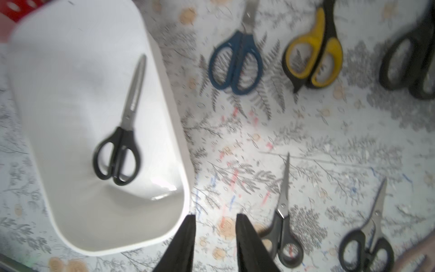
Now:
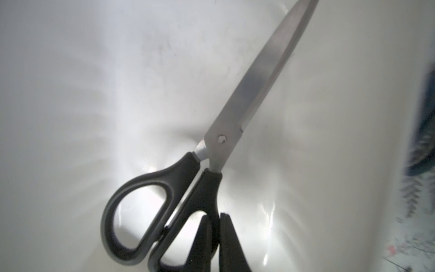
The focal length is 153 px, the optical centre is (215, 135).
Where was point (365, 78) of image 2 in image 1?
[202, 53]
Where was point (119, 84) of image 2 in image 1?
[90, 109]
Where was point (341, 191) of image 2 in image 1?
[219, 120]
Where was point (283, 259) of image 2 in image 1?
[204, 176]
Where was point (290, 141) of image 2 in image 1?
[178, 103]
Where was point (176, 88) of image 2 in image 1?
[115, 100]
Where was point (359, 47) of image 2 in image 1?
[192, 40]
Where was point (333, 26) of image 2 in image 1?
[175, 37]
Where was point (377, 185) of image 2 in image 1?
[239, 107]
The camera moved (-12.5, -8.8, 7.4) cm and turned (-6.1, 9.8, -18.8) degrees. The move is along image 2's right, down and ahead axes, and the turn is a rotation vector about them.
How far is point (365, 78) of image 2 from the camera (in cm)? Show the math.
In image 1: (202, 53)
Lens distortion: small, but non-square pixels can throw off triangulation
Depth ≈ 11.4 cm
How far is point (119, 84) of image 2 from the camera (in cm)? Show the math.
In image 1: (90, 109)
Lens distortion: small
Without the rotation = (90, 109) rotated by (6.1, -9.8, 18.8) degrees = (55, 33)
Shift in x = 55 - 119 = -64 px
Pixels from centre = 55 - 215 = -160 px
Depth = (focal length · move right - pixels from centre · move ahead) / shift = (153 · (-12.5) - (-160) · 7.4) / (-64) = (-1912.5 - (-1184)) / (-64) = -728.5 / (-64) = 11.4 cm
